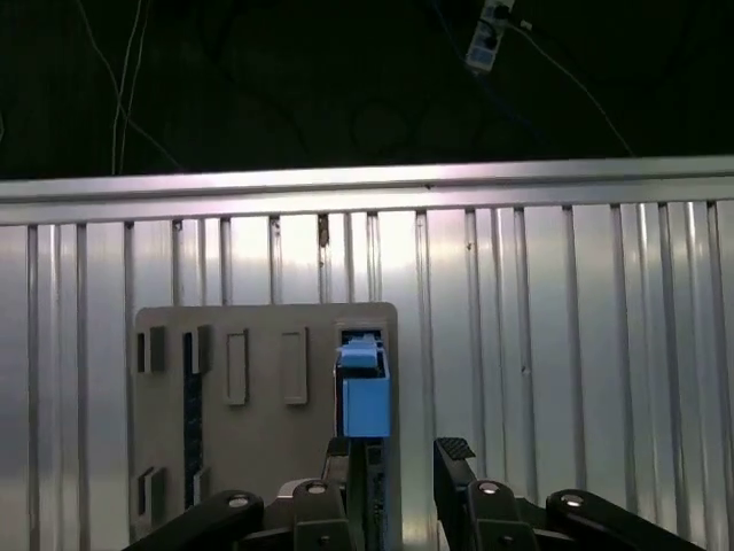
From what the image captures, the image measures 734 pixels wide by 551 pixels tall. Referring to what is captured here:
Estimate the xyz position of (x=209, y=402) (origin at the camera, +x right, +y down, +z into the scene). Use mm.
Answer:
(-122, 94, 356)

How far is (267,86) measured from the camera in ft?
3.97

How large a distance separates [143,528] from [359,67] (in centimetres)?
116.4

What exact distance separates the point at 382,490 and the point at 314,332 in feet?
0.54

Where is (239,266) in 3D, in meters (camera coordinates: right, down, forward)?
(-0.102, -0.012, 0.369)

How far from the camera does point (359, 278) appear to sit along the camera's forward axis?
0.37m

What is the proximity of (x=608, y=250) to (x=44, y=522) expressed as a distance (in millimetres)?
505

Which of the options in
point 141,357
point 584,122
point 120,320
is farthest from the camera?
point 584,122

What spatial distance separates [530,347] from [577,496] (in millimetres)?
267

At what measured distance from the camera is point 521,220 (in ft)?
1.23

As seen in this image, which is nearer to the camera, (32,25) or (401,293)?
(401,293)

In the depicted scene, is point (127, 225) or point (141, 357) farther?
point (127, 225)

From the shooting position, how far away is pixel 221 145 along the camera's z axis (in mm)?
1204

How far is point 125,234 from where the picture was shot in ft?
1.22

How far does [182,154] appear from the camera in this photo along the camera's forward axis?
3.954ft

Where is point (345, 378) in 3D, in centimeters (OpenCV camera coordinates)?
(-0.9, 4.4, 20.7)

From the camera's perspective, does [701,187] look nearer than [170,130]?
Yes

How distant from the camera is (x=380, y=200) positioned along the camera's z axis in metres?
0.37

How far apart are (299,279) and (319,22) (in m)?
1.10

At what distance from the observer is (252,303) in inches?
14.44

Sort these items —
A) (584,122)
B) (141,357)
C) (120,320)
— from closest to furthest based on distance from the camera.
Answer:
1. (141,357)
2. (120,320)
3. (584,122)

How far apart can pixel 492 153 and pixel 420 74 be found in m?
0.29

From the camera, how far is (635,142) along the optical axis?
119.8 cm
